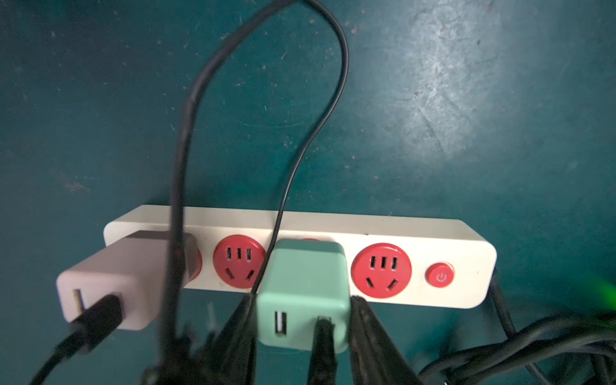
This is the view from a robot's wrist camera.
After a quarter turn clockwise, is the small red button @ [439, 274] below or above the pale green plug? Format: JSON
Answer:
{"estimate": "below"}
From the camera's view, which side of the pale green plug should I push, right or left, to slide it away from the small red button @ [439, 274]? Format: JSON
Answer:
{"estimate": "right"}
Would recording the width of the small red button @ [439, 274] in place of the width of the pale green plug overestimate or underestimate the true width of the pale green plug? Format: JSON
Answer:
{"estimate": "underestimate"}
If the small red button @ [439, 274] were tagged 'small' and the pale green plug tagged 'large', would the tags be wrong? Format: JSON
Answer:
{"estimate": "no"}
